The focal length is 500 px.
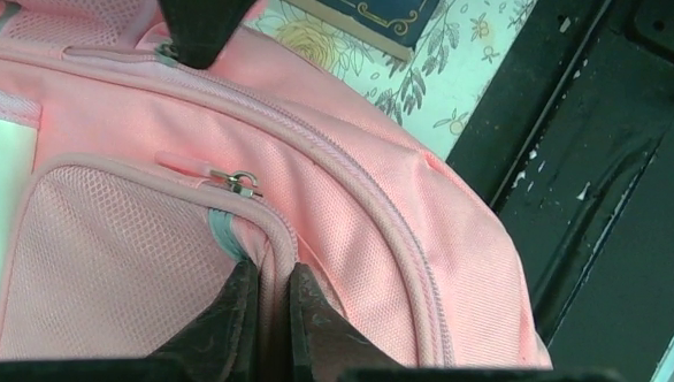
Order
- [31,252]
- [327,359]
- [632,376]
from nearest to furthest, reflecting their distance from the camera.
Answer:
[327,359], [31,252], [632,376]

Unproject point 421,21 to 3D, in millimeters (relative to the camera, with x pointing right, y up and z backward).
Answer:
(48, 98, -298)

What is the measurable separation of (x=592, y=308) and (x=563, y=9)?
18.3 centimetres

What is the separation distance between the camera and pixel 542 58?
12.65 inches

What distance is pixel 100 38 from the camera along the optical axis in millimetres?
203

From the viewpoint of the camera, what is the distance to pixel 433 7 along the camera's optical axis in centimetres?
30.0

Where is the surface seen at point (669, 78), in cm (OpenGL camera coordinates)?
(19.7, 6.6, -31.8)

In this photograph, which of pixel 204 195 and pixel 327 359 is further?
pixel 204 195

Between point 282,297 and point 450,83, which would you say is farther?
point 450,83

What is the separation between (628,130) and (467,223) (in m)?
0.198

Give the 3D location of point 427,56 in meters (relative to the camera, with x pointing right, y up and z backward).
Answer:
(0.054, 0.082, -0.314)

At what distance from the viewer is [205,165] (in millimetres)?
164

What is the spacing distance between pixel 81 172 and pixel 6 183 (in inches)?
2.02

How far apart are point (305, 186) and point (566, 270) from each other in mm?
207

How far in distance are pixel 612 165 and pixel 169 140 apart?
260 mm

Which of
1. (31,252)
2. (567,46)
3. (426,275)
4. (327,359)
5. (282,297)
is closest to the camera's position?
(327,359)

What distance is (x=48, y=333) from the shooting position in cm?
17.3

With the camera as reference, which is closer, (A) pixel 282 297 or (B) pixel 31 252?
(A) pixel 282 297

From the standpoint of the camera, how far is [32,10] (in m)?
0.220

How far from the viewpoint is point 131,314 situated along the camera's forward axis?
0.162m

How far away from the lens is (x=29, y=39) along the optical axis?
19.7cm

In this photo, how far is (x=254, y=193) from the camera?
0.509 ft
